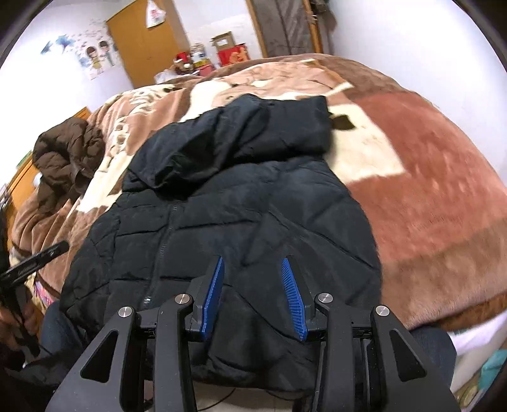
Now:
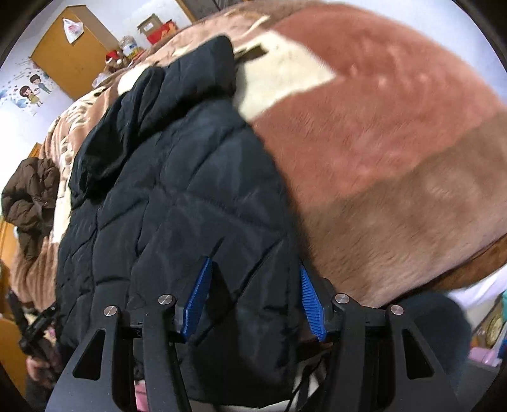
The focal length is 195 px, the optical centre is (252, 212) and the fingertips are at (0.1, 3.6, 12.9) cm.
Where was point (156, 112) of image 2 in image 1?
[259, 145]
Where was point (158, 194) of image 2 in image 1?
[270, 222]
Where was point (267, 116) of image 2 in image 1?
[355, 188]
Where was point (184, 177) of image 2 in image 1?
[300, 218]
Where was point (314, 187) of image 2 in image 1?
[386, 251]
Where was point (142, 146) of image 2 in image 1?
[235, 169]
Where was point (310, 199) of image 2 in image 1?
[383, 258]
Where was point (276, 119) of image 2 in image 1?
[362, 193]
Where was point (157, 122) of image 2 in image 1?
[258, 154]
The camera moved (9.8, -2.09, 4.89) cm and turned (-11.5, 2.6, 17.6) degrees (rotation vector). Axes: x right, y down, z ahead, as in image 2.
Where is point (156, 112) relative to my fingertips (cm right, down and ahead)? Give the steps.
In image 1: (259, 145)
Lens distortion: too large to triangulate
Depth by eye ~ 23.2 cm
Right of the camera ~ -14.0 cm
Down from the camera ~ -14.6 cm
From the fingertips = (right, down, depth) - fingertips = (-14.0, -14.6, 23.2) - (0.1, 3.6, 12.9) = (-14.1, -18.2, 10.3) cm
Between the fingers? no
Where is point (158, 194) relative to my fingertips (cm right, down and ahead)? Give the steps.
In image 1: (270, 222)
Lens distortion: too large to triangulate
Depth by eye ~ 17.0 cm
Right of the camera ~ -8.9 cm
Down from the camera ~ -1.8 cm
From the fingertips = (right, down, depth) - fingertips = (-8.9, -1.8, 17.0) - (0.1, 3.6, 12.9) = (-9.0, -5.4, 4.1) cm
Between the fingers? no
